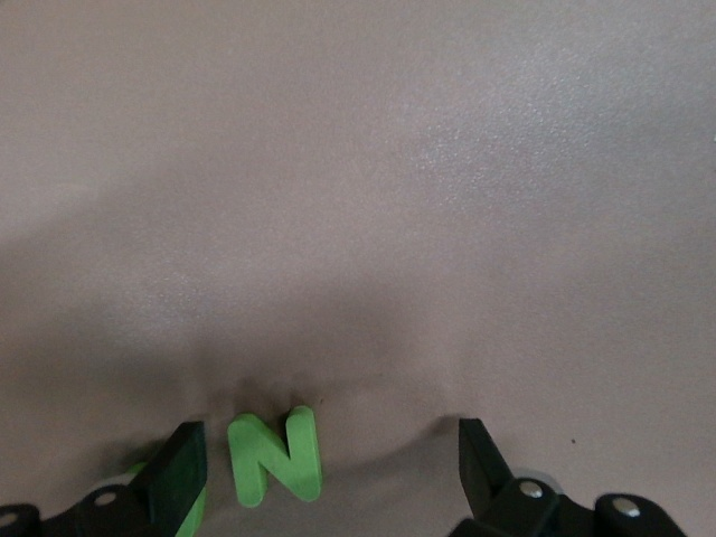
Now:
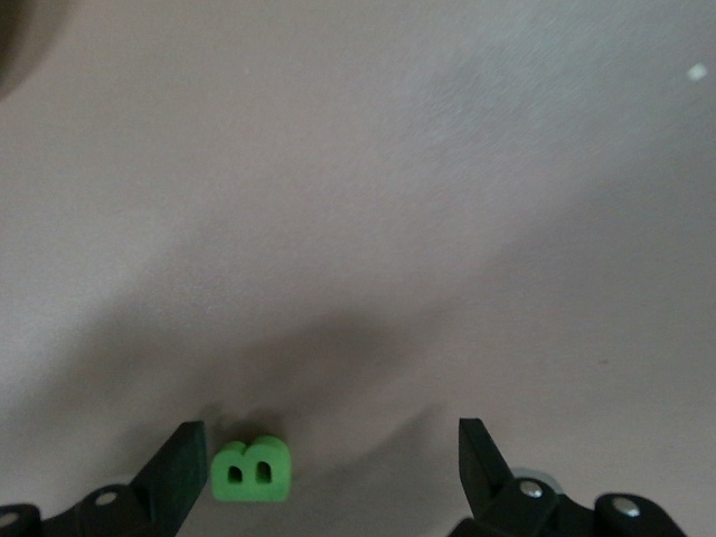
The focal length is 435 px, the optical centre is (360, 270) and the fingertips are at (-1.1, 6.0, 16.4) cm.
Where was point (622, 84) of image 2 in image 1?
[638, 139]
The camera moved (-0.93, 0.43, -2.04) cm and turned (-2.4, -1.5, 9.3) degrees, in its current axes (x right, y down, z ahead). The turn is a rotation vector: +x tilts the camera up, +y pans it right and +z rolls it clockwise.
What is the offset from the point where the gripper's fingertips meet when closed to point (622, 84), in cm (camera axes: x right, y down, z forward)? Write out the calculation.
In image 1: (638, 139)
Lens distortion: small
With the camera's turn undone = (638, 139) rotated by (2.4, 1.5, -9.3) degrees = (632, 71)
Shift in y = 71 - 84 = -13 px
Pixels from centre = 71 - 270 = -199 px
Depth = (focal length * move down - pixels from centre * move ahead) / shift = (435 * 0.43 - (-199) * (-2.04)) / (-13) = (187.05 - 405.96) / (-13) = -218.91 / (-13) = 16.8 cm
Right of the camera: about 10.3 cm
Down from the camera: about -7.3 cm
From the fingertips = (right, down, depth) - fingertips = (10.3, -7.3, 16.8) - (-1.1, 6.0, 16.4) = (11.4, -13.3, 0.4) cm
Is that point where the fingertips would close? no
